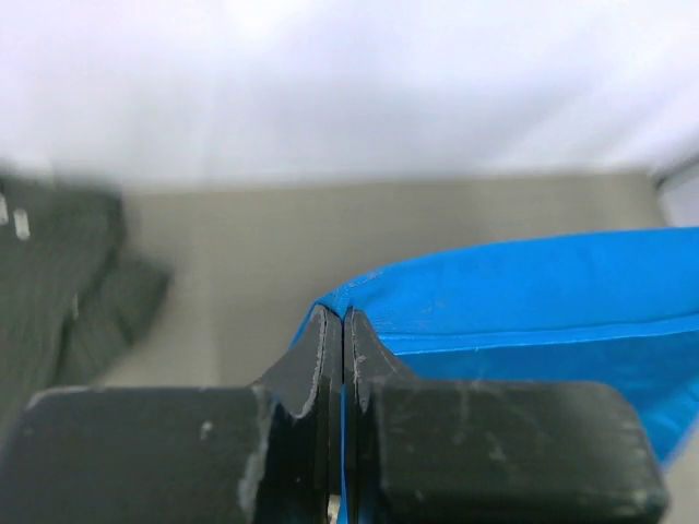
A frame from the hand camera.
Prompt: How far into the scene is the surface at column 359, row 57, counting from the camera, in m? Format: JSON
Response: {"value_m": 0.366}

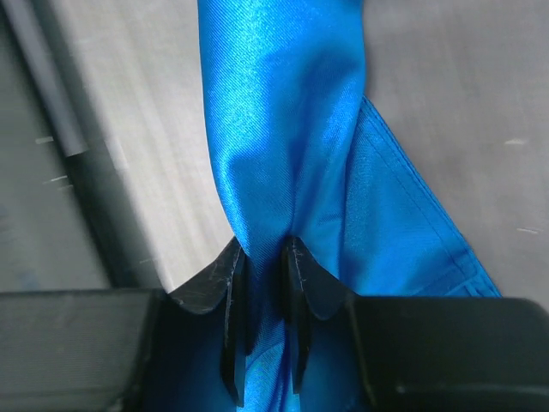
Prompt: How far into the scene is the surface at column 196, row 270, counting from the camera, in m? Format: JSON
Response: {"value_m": 0.178}

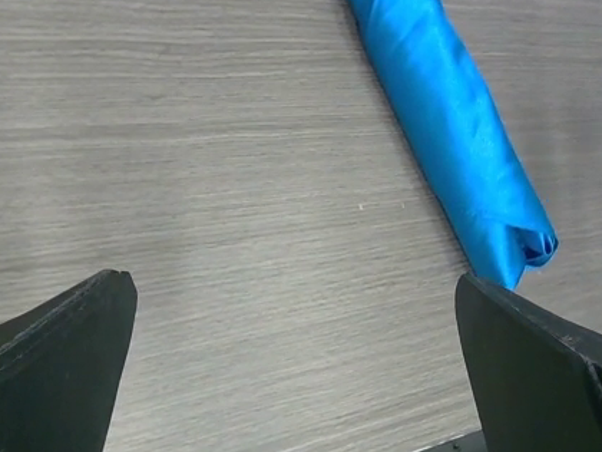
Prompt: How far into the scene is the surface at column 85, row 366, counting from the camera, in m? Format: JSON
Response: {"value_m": 0.115}

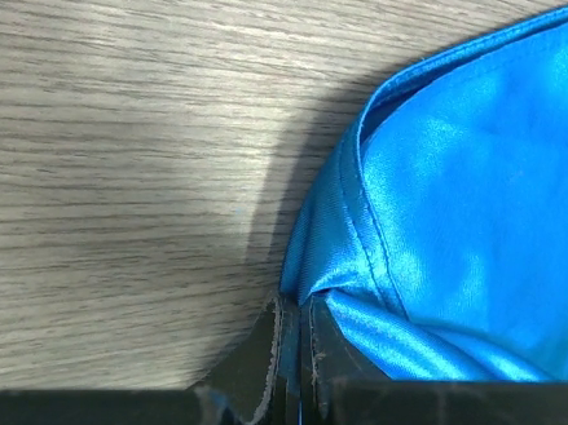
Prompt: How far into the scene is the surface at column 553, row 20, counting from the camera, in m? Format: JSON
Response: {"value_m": 0.165}

